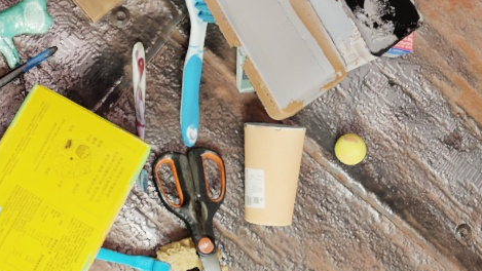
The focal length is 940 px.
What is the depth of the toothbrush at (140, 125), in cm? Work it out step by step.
Edges: (137, 41), (141, 190)
True size across the view ≈ 18.5 cm
Apparent size = √((141 - 137)² + (190 - 41)²) = 149 px
Depth = focal length × true size / apparent size = 940 × 18.5 / 149 = 116.7 cm
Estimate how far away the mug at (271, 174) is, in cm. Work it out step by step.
Edges: (274, 124), (270, 226)
True size across the view ≈ 12.9 cm
Apparent size = √((274 - 270)² + (226 - 124)²) = 102 px
Depth = focal length × true size / apparent size = 940 × 12.9 / 102 = 118.9 cm
